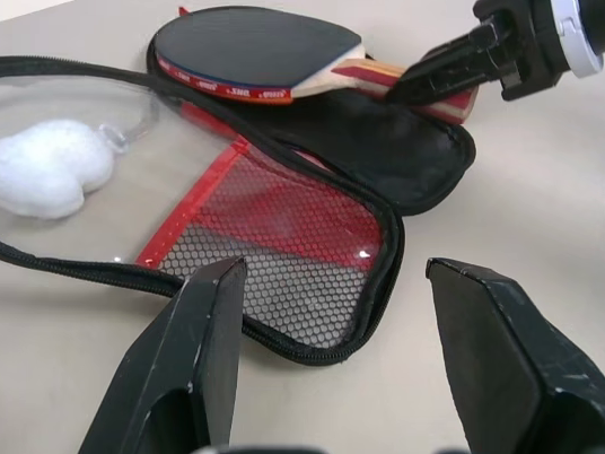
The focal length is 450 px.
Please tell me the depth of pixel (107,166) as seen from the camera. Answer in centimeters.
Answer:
about 23.9 centimeters
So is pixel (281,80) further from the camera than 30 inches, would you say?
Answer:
no
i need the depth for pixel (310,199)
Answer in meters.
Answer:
about 0.254 meters
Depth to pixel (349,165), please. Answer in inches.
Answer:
about 11.0 inches
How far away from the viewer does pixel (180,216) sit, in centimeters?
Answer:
about 23.3 centimeters
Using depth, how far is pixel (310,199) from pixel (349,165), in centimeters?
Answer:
about 4.1 centimeters
